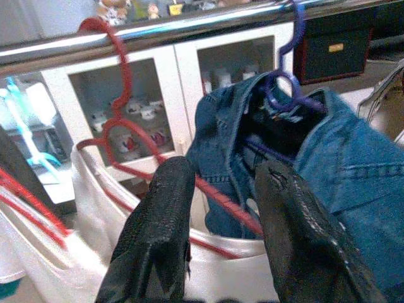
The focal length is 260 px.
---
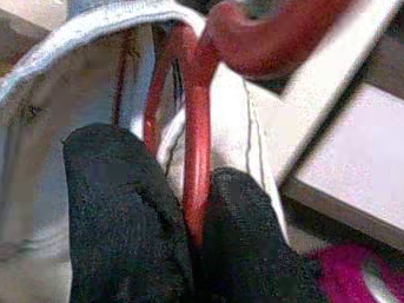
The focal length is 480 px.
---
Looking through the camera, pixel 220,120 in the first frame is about 30 centimetres away.
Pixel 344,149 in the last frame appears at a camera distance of 75 centimetres.
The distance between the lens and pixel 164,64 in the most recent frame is 12 centimetres.
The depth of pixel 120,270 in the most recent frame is 6 centimetres.
